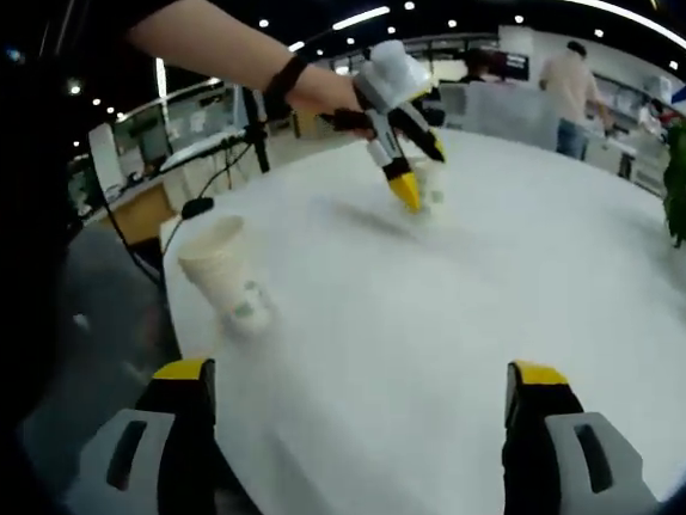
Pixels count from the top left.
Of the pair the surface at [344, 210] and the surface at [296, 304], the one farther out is the surface at [344, 210].
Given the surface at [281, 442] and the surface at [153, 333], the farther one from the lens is the surface at [153, 333].
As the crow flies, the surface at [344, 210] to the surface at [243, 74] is 281 mm.
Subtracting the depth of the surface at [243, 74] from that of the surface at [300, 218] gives 232 mm.
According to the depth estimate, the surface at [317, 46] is 4523 mm from the camera.
